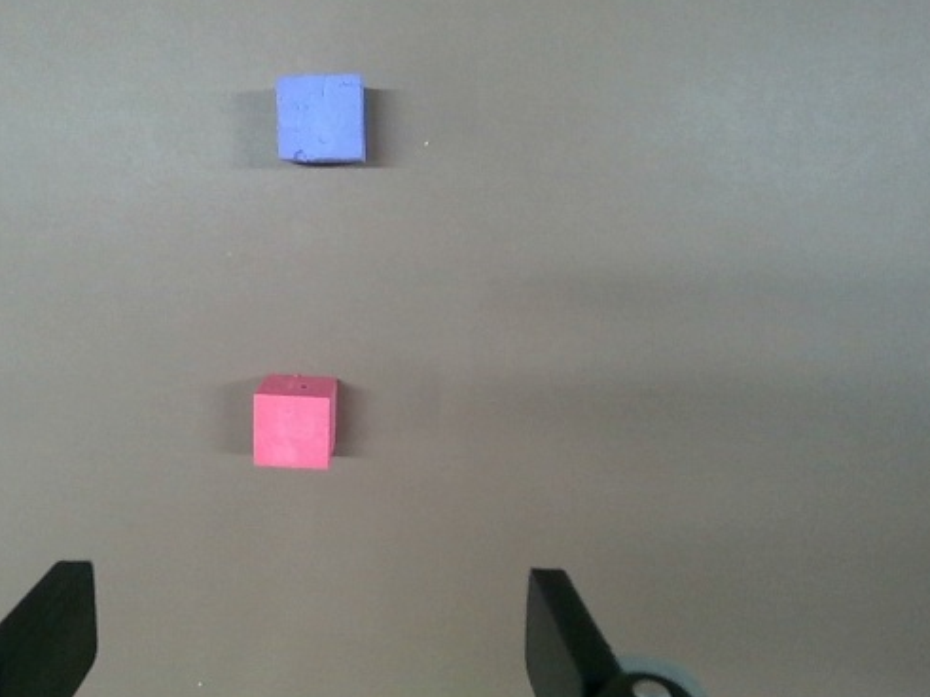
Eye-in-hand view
Along the line the hand is pointing, how far ahead of the fingertips does the small matte pinkish-red foam-like cube at <296, 404> lie?
[1] 405 mm [2] 1555 mm [3] 207 mm [4] 794 mm
-> 1
